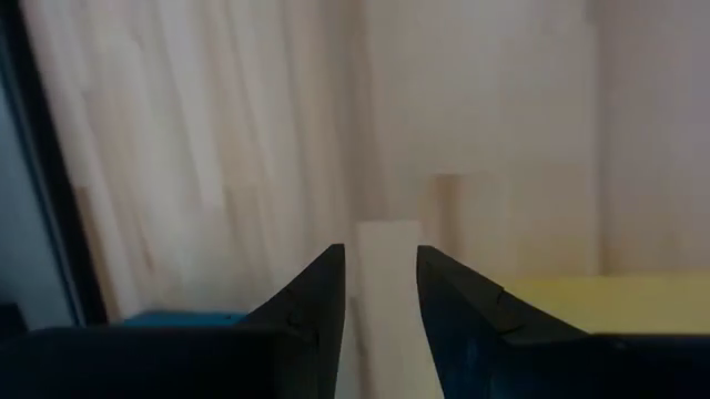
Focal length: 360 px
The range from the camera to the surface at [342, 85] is 22 cm.
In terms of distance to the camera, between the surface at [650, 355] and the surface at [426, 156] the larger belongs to the surface at [426, 156].
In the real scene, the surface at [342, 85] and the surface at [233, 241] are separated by 14 cm, point to point.
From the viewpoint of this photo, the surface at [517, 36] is 18 cm away.
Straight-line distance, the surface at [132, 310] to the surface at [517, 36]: 36 cm.
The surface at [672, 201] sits 18 cm from the camera.
